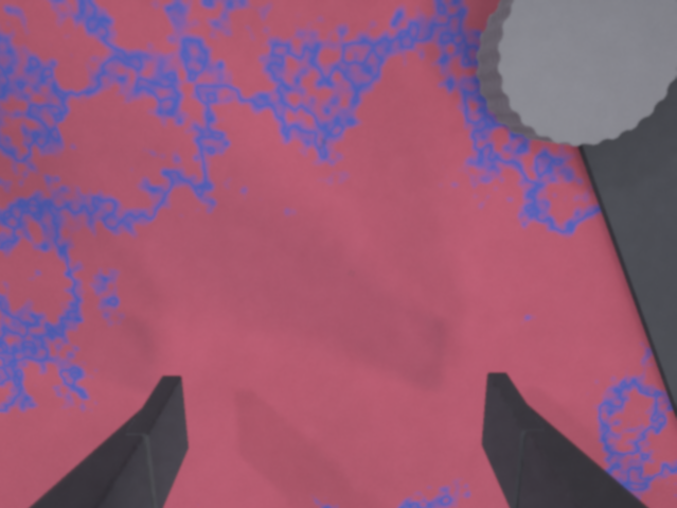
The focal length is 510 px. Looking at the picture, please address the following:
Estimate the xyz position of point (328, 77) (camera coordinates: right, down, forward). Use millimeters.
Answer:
(-2, -41, 118)

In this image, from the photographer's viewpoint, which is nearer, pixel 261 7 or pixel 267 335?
pixel 261 7

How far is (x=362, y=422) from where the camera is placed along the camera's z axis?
0.465ft

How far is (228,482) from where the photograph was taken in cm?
14.7

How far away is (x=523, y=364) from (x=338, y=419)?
53 millimetres

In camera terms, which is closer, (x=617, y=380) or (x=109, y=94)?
(x=109, y=94)

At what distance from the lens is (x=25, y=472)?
14.5 cm

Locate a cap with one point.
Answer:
(576,66)

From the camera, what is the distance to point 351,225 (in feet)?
0.416

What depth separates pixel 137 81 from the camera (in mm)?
117

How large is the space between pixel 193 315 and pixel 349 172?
55mm

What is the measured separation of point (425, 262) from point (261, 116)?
54mm

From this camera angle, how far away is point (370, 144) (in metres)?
0.122

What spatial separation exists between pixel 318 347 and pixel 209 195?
48 mm

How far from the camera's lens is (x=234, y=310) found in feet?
0.435

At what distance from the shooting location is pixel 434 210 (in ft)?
0.414

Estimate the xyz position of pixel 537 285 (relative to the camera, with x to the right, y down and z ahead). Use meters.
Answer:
(0.051, 0.008, 0.132)
